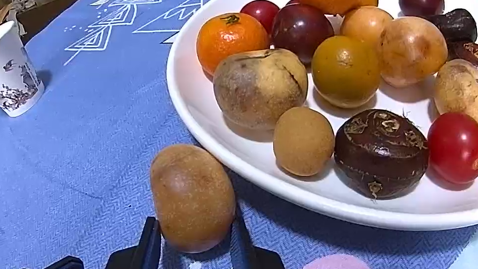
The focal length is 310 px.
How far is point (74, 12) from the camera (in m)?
0.458
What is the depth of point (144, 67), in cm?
25.7
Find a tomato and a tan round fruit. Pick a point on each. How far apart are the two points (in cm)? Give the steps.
Tomato: pixel (456, 138), depth ≈ 8.9 cm
Tan round fruit: pixel (302, 134), depth ≈ 11.5 cm
Gap across the image ≈ 6.3 cm
Depth gap = 11.5 − 8.9 = 2.6 cm
Total distance = √(gap across the image² + depth gap²) = √(6.3² + 2.6²) = 6.8 cm
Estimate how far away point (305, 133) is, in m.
0.114
